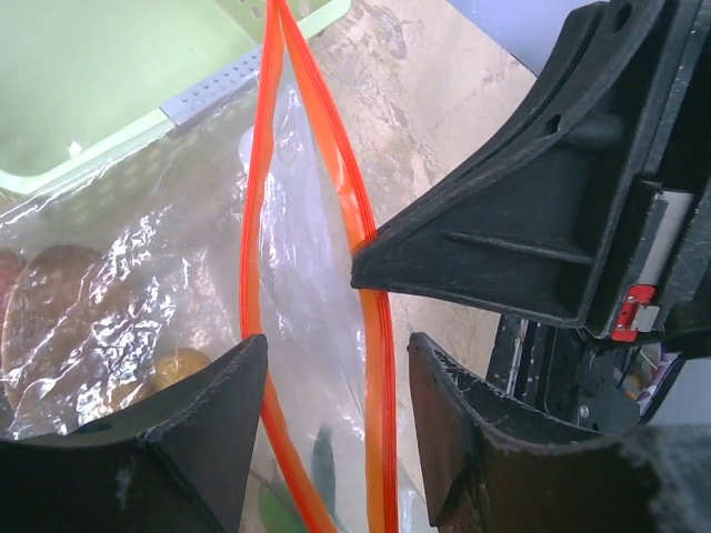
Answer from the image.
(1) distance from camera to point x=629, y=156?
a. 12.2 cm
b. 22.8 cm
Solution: a.
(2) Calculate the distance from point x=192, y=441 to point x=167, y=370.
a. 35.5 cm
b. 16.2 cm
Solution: b.
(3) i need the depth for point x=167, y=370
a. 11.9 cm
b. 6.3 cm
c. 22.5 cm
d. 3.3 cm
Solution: c.
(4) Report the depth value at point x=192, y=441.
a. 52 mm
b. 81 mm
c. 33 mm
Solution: b.
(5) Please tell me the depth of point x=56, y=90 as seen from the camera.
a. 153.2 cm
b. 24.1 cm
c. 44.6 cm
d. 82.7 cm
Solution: b.
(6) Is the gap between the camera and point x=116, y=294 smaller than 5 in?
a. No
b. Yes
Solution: a.
